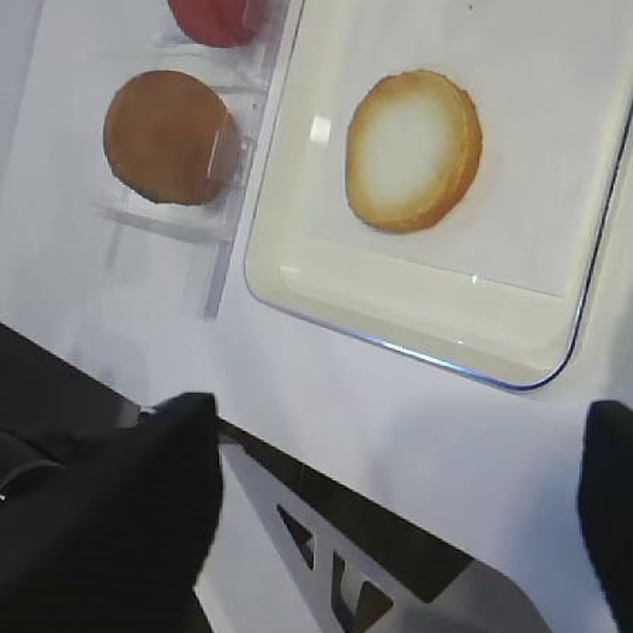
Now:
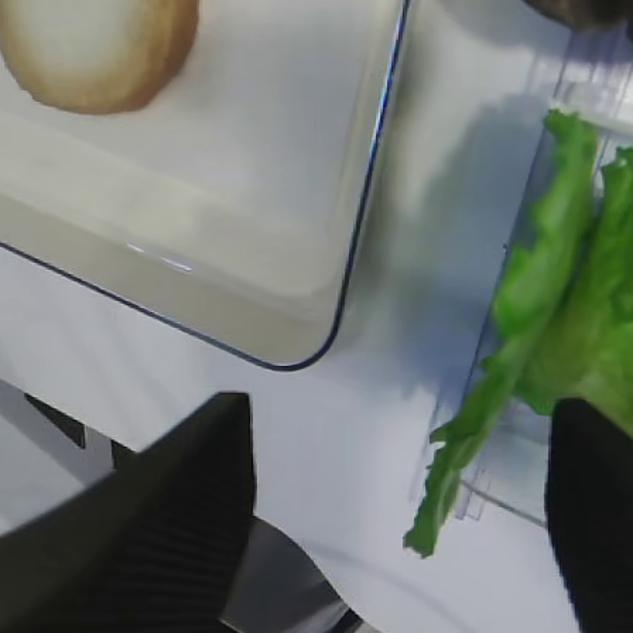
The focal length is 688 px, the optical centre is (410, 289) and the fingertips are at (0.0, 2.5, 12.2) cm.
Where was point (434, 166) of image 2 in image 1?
out of view
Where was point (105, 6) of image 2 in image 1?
[422, 157]
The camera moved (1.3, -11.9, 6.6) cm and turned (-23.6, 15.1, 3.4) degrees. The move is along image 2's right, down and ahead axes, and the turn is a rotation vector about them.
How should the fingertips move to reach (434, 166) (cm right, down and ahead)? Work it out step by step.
In image 1: out of view, so can't triangulate
Depth by eye ≈ 23.9 cm
Right of the camera = (x − centre x) × depth / focal length = (434 − 410) × 23.9 / 688 = 0.8 cm
Down from the camera = (y − centre y) × depth / focal length = (166 − 289) × 23.9 / 688 = -4.3 cm
From the fingertips = (right, down, depth) − fingertips = (0.8, -4.3, 23.9) − (0.0, 2.5, 12.2) = (0.8, -6.8, 11.7) cm
Between the fingers? no
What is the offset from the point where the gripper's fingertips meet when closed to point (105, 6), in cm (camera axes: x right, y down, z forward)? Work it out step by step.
In image 1: (422, 157)
Lens distortion: small
Corrected for the turn = (422, 157) rotated by (23.6, -15.1, -3.4) degrees = (199, -191)
Shift in y = -191 − 6 = -197 px
Pixels from centre = -191 − 289 = -480 px
Depth = (focal length × move down − pixels from centre × move ahead) / shift = (688 × (-11.9) − (-480) × 6.6) / (-197) = (-8187.2 − (-3168)) / (-197) = -5019.2 / (-197) = 25.5 cm
Right of the camera = (x − centre x) × depth / focal length = (105 − 410) × 25.5 / 688 = -11.3 cm
Down from the camera = (y − centre y) × depth / focal length = (6 − 289) × 25.5 / 688 = -10.5 cm
From the fingertips = (right, down, depth) − fingertips = (-11.3, -10.5, 25.5) − (0.0, 2.5, 12.2) = (-11.3, -13.0, 13.3) cm
Between the fingers? no
